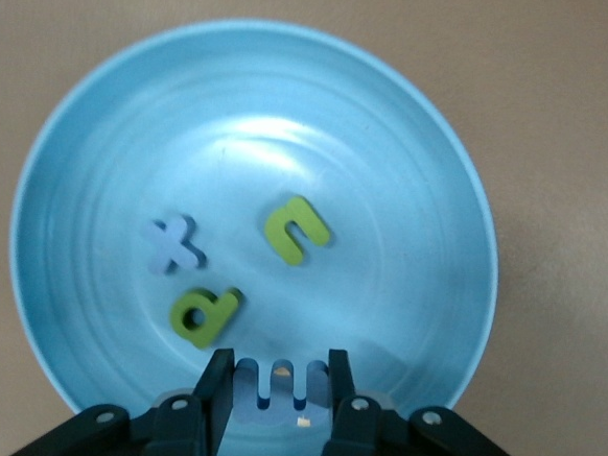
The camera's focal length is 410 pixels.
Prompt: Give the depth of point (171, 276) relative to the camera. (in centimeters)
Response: Approximately 18.7 centimeters.

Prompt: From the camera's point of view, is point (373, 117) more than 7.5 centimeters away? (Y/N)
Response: Y

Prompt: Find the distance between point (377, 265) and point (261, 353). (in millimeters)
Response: Close to 68 millimeters.

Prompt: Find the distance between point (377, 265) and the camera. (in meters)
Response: Roughly 0.180 meters.

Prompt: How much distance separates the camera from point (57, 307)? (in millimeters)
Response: 182 millimeters or so.

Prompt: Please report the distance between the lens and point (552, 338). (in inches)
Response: I'd estimate 7.2 inches.

